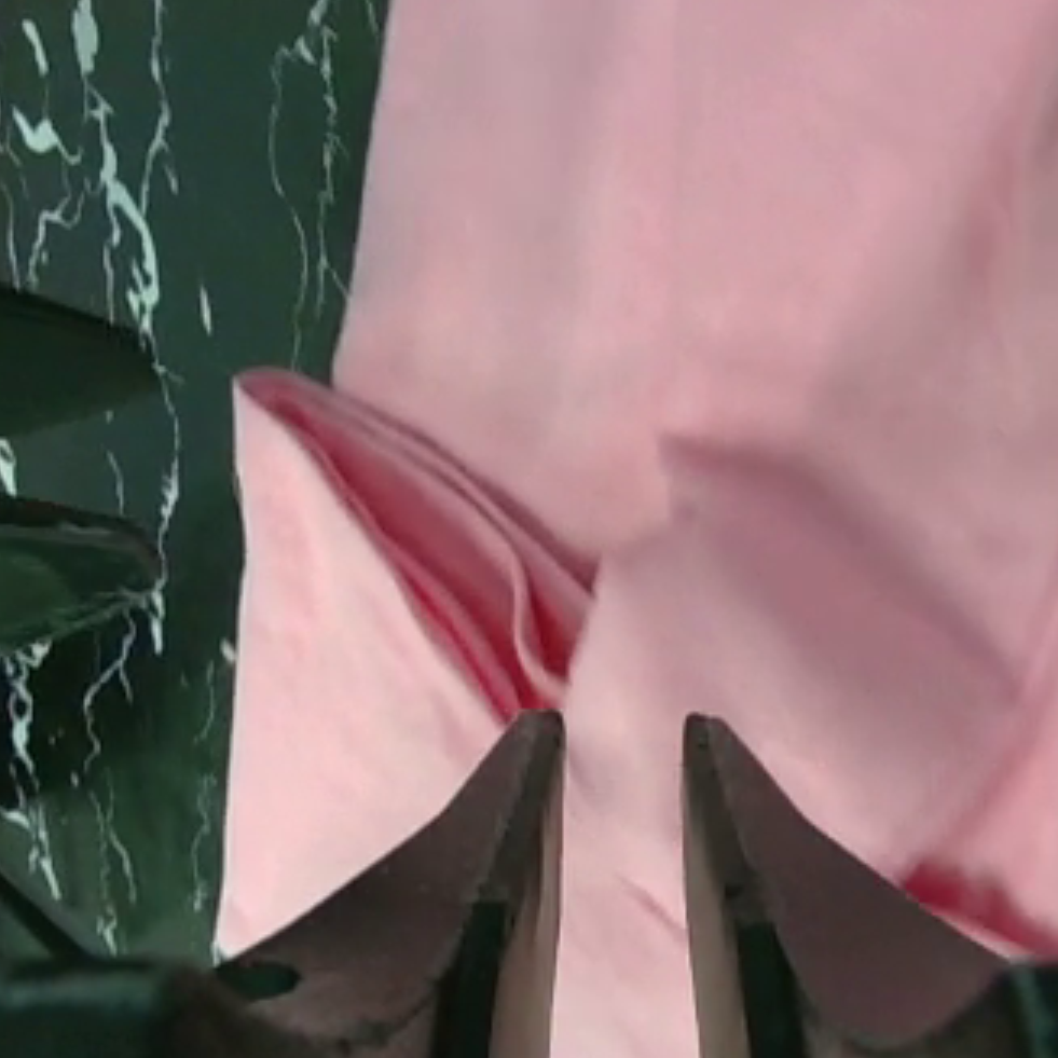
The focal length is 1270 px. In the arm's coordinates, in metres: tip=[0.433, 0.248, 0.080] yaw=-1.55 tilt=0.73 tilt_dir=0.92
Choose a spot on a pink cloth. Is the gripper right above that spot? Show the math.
Pink cloth: pixel (1027, 244)
Spot straight below the gripper: (812, 583)
Error right in the picture ≈ 0.022 m
Error up in the picture ≈ 0.049 m
Picture right, in the arm's axes = (cos(yaw), sin(yaw)) = (cos(-1.55), sin(-1.55)) = (0.021, -1.000)
Picture up, in the arm's axes = (-sin(yaw), cos(yaw)) = (1.000, 0.021)
Move = error right · picture right + error up · picture up = 0.022 · (0.021, -1.000) + 0.049 · (1.000, 0.021) = (0.049, -0.021) m
Target = tip + move = (0.433, 0.248) + (0.049, -0.021) = (0.482, 0.227) m
Length of the move = √(0.049² + (-0.021)²) = 0.053 m
Lined up (within 0.02 m)? 0.053 ≥ 0.02, so no
